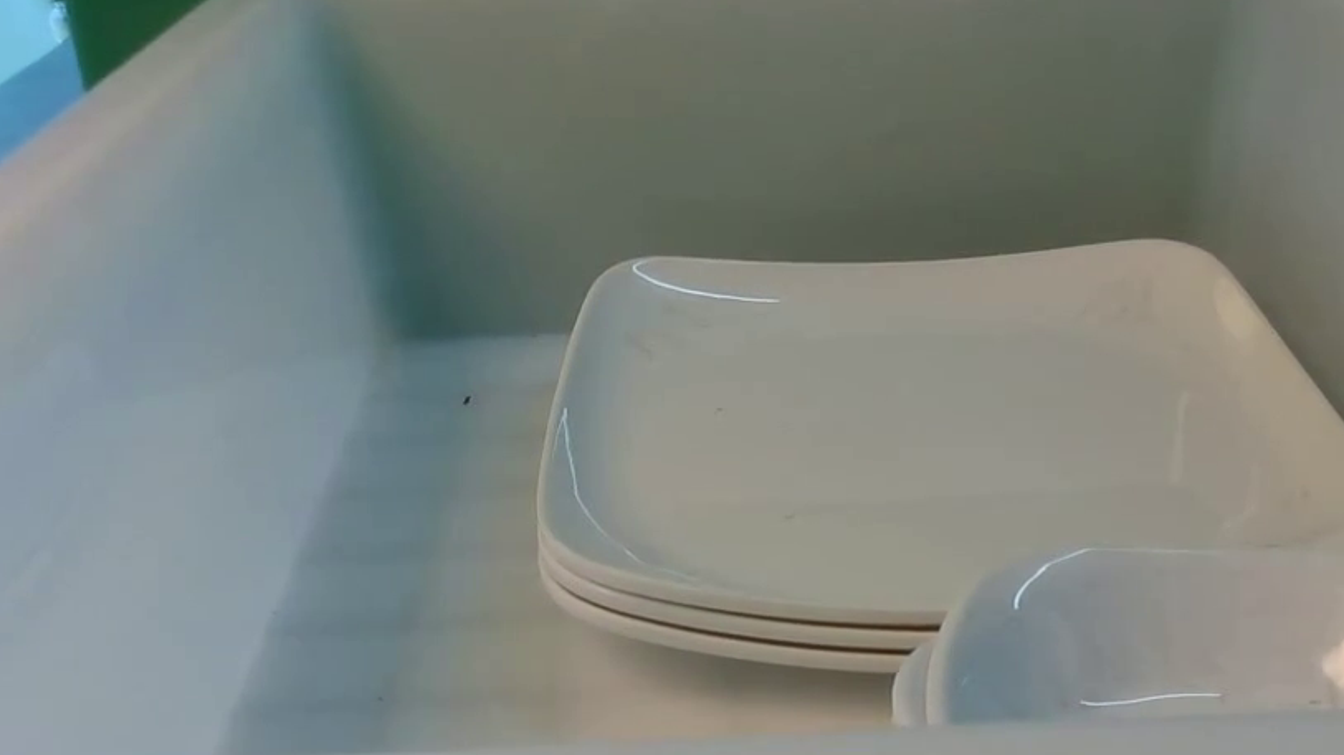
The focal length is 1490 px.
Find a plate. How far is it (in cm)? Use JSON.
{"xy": [843, 433], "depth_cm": 48.8}
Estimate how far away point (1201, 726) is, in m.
0.161
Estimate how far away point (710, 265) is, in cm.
55.4
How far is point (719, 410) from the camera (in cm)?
49.9
